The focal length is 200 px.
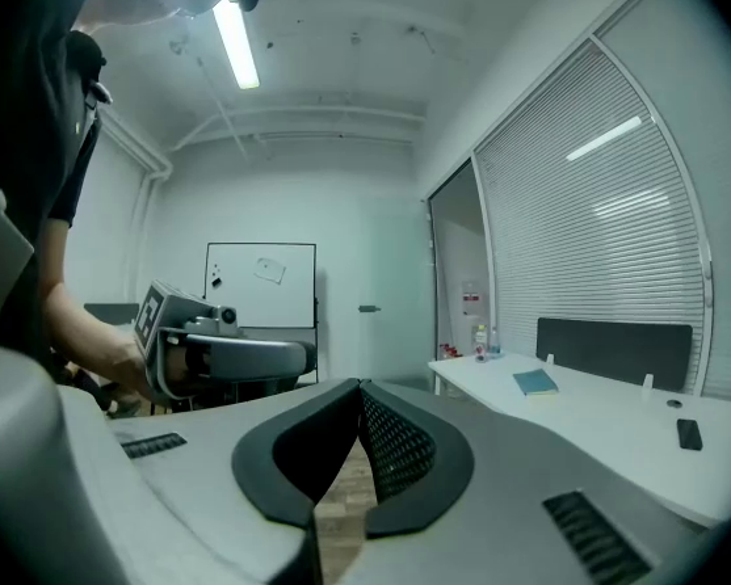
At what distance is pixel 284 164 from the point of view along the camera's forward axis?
7.030 ft

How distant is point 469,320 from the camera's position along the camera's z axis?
2.394 metres

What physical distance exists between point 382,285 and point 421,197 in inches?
49.74

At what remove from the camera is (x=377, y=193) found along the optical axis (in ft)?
7.784

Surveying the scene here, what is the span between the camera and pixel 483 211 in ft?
4.457

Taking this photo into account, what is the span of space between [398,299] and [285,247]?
132.5 centimetres

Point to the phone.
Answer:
(687, 434)

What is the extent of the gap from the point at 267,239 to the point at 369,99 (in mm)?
2180

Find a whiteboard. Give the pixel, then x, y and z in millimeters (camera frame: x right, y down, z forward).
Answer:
(261, 283), at (-1029, -74, 1840)

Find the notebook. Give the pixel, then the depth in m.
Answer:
[536,381], 0.692 m

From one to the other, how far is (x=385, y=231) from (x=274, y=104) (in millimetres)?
2109

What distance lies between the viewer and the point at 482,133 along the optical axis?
1188mm

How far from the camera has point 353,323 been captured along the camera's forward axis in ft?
7.487

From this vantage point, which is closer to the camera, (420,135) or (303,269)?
(303,269)

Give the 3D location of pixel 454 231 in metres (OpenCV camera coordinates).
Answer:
(1.226, -0.821, 2.509)

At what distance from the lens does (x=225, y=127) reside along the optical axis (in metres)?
1.739

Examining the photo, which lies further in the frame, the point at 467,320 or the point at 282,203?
the point at 467,320

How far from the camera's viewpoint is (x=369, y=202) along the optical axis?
7.316ft

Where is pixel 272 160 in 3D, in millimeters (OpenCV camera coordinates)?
(-1213, -1695, 2112)
